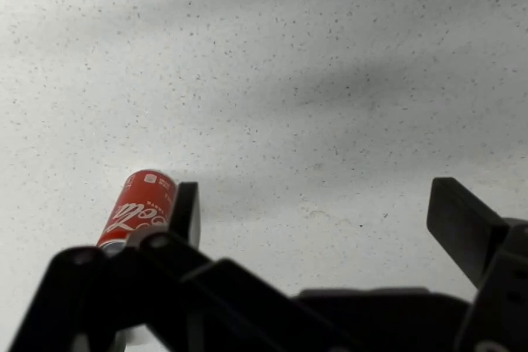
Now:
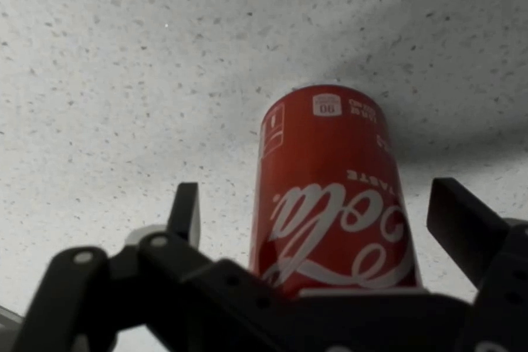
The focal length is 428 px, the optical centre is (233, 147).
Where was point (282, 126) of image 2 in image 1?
[131, 183]
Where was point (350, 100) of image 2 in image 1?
[160, 178]
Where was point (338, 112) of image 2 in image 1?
[153, 182]
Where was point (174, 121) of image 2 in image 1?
[85, 173]
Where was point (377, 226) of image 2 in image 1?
[150, 219]
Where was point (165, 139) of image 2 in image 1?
[78, 182]
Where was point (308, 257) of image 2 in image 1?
[123, 223]
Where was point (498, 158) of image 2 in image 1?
[223, 218]
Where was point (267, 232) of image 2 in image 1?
[112, 217]
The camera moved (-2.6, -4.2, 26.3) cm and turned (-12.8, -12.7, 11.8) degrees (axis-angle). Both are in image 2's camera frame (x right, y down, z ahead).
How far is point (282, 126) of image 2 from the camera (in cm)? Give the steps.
Same point in image 1: (131, 183)
Lens distortion: small
Without the rotation = (131, 183) rotated by (12.8, 12.7, -11.8) degrees = (227, 98)
Disparity in x = 227 - 282 = -55 px
Pixels from centre = 227 - 233 = -6 px
Depth = (focal length * move right - pixels from centre * move ahead) / disparity = (428 * (-2.6) - (-6) * 26.3) / (-55) = (-1112.8 - (-157.8)) / (-55) = -955 / (-55) = 17.4 cm
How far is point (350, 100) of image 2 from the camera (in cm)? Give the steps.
Same point in image 1: (160, 178)
Lens distortion: small
Without the rotation = (160, 178) rotated by (12.8, 12.7, -11.8) degrees = (253, 87)
Disparity in x = 253 - 350 = -97 px
Pixels from centre = 253 - 233 = 20 px
Depth = (focal length * move right - pixels from centre * move ahead) / disparity = (428 * (-2.6) - 20 * 26.3) / (-97) = (-1112.8 - 526) / (-97) = -1638.8 / (-97) = 16.9 cm
